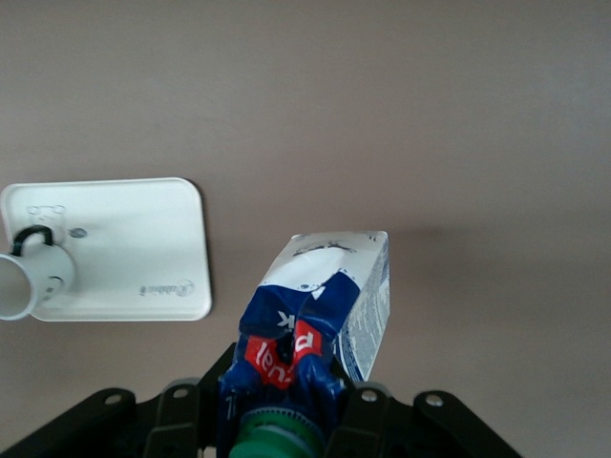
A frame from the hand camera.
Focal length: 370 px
In camera coordinates, point (310, 109) has a depth of 50.1 centimetres.
Relative to the camera, the milk near (329, 301) sits at a depth of 17.6 centimetres.
The depth of point (119, 290) is 57.7 centimetres.
Between point (484, 402) and point (283, 49), the one lying at greater depth is point (484, 402).
